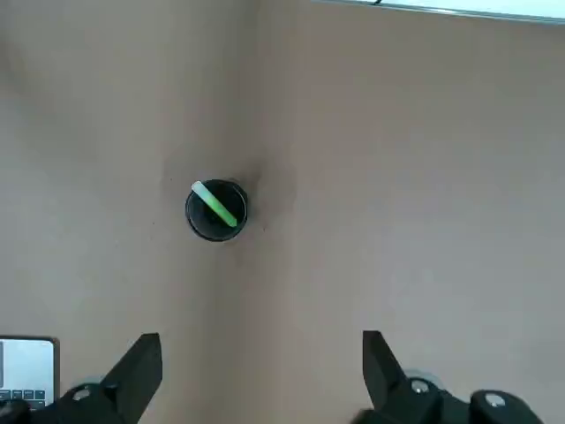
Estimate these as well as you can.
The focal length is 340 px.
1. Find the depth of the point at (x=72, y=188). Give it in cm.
Its depth is about 57.6 centimeters.
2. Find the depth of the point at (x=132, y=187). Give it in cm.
Its depth is about 57.8 centimeters.
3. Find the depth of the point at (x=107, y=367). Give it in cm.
Its depth is about 60.6 centimeters.
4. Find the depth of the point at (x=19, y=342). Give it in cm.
Its depth is about 59.3 centimeters.
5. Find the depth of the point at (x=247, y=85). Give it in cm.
Its depth is about 56.7 centimeters.
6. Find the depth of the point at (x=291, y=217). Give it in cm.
Its depth is about 58.9 centimeters.
